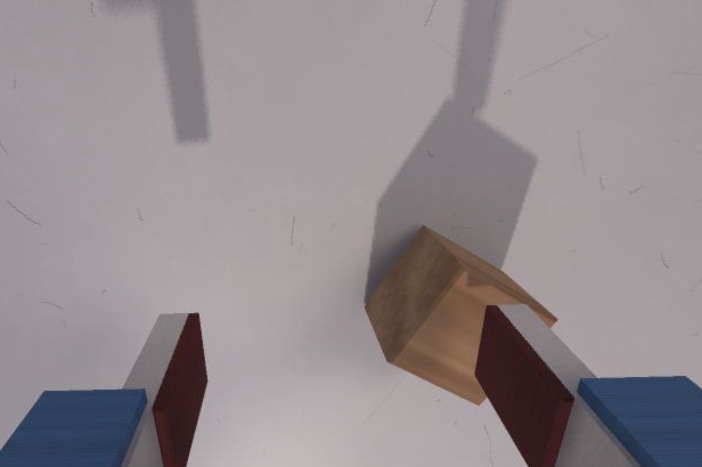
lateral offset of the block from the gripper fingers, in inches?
right 1.1

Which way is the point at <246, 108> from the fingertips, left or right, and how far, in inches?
left 0.9

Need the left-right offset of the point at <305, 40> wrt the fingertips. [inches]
left 0.3

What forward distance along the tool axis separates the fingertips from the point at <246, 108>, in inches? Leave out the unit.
1.7

